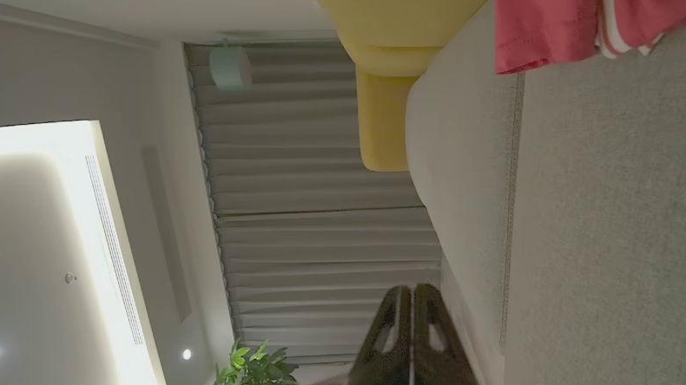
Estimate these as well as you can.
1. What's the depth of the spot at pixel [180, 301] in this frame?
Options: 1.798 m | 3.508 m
3.508 m
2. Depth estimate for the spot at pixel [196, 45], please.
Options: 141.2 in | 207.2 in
141.2 in
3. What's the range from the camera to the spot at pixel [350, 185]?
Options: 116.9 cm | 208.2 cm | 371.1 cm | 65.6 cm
371.1 cm
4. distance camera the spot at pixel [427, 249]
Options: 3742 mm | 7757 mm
3742 mm
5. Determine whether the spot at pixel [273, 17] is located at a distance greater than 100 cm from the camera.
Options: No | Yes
Yes
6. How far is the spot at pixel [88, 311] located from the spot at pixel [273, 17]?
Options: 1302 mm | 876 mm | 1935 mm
1935 mm
